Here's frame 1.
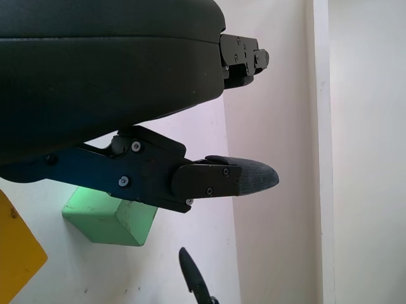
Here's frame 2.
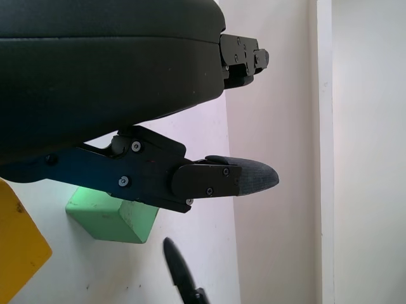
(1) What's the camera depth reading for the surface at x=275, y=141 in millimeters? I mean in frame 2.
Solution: I'd estimate 564 mm.
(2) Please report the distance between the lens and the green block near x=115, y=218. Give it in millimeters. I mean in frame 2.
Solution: The depth is 161 mm.
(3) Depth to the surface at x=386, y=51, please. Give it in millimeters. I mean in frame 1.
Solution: 526 mm or so.
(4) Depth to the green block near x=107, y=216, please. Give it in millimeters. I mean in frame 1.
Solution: It's 155 mm away.
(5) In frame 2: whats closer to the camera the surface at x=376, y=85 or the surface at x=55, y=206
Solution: It's the surface at x=55, y=206.
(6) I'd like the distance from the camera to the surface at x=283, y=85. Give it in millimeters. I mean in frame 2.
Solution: It's 540 mm away.
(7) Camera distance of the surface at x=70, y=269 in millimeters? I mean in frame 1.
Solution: 177 mm from the camera.
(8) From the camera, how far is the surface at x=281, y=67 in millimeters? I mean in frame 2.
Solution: It's 535 mm away.
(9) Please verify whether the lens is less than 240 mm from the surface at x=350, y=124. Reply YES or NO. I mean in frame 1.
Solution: NO.
